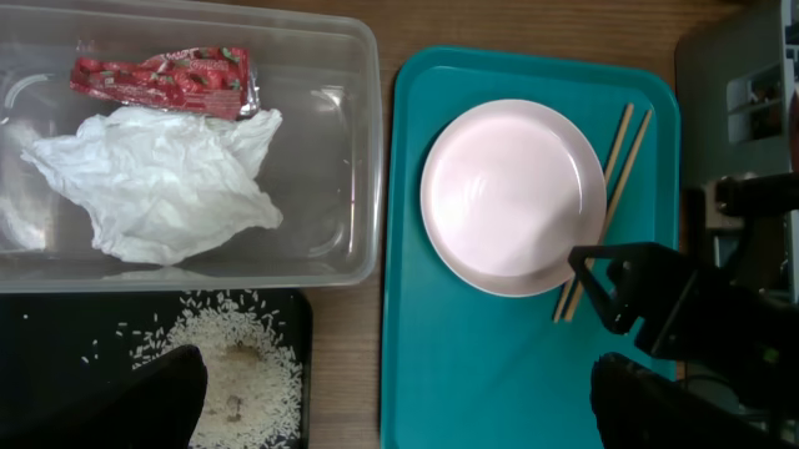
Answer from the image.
### Estimate the gripper-frame move that brings the fingertips to the black tray at (48, 378).
29.2 cm to the left, 18.8 cm down and 17.1 cm forward, gripper frame.

### Does the end effector need a leftward or rightward shift to align with the red wrapper at (195, 80)?
Pretty sure it's left.

### 60 cm forward along the gripper axis — would that still leave it short of the red wrapper at (195, 80)?
no

